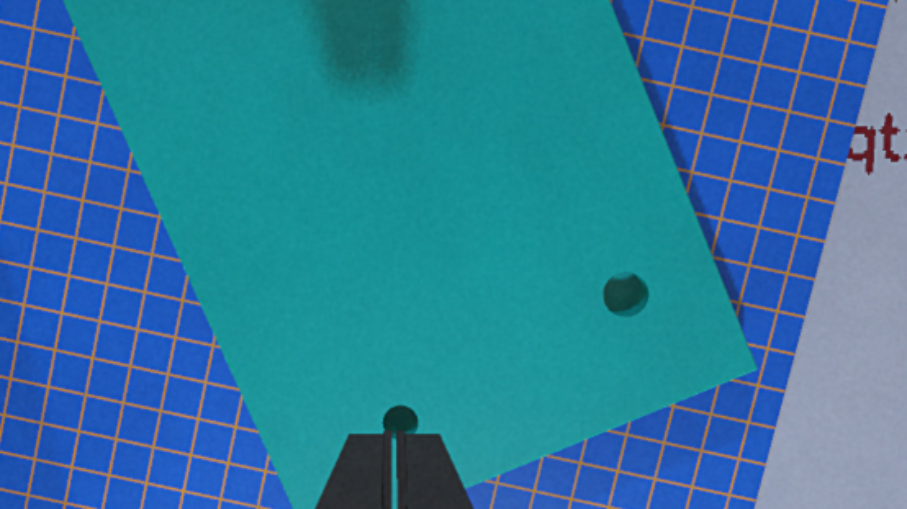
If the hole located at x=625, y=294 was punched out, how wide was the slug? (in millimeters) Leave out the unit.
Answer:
12
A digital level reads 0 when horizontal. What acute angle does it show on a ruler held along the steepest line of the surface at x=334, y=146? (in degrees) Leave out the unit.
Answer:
0
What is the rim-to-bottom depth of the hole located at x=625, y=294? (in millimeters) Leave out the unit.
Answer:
6
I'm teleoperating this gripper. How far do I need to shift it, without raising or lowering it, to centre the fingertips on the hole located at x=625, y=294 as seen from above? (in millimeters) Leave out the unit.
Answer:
62
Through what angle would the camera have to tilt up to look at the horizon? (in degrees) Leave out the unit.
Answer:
80
